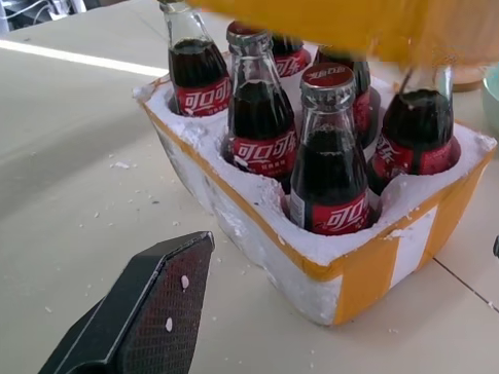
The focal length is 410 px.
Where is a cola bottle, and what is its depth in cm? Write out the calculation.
Pixel: (328, 204)
Endpoints: (329, 63), (329, 234)
Span in pixels = 234 - 63 = 171 px
True span: about 9.6 cm
Distance from the camera = focal length * true span / span in pixels = 410 * 9.6 / 171 = 23.0 cm
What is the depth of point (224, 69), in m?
0.325
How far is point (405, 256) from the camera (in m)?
0.285
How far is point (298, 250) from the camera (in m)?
0.230
